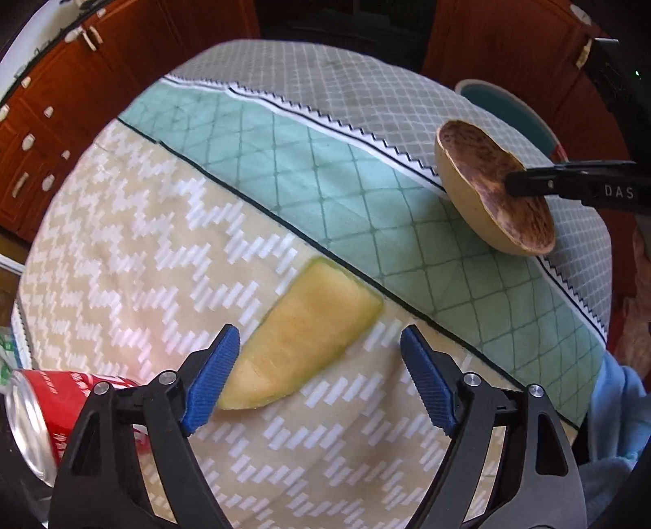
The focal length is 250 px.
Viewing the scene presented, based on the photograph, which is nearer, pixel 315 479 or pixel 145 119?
pixel 315 479

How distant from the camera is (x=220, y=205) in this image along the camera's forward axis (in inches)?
5.29

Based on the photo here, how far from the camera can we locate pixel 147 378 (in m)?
0.105

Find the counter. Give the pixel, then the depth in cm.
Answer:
(142, 244), 13.0 cm

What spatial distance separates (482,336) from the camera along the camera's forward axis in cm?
10.3

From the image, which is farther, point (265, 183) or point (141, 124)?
point (141, 124)

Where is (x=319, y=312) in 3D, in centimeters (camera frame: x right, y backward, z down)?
(0.0, -10.8, 2.1)

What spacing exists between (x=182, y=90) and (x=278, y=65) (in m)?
0.103

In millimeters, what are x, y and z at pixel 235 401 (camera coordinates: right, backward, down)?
(-37, -94, 61)

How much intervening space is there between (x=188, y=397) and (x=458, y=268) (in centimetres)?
13.0

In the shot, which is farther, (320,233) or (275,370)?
(320,233)

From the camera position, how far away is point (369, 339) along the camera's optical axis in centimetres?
10.8

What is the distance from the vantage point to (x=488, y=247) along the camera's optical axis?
0.386 feet

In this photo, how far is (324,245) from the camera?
12.3 cm

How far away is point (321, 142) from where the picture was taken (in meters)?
0.145

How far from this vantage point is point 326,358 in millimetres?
103

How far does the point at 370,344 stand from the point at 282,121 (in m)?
0.151

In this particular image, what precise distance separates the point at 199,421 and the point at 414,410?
91mm

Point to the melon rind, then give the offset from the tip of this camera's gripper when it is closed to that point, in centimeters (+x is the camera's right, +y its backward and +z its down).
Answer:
(301, 333), offset (-0.7, 2.6, -0.5)
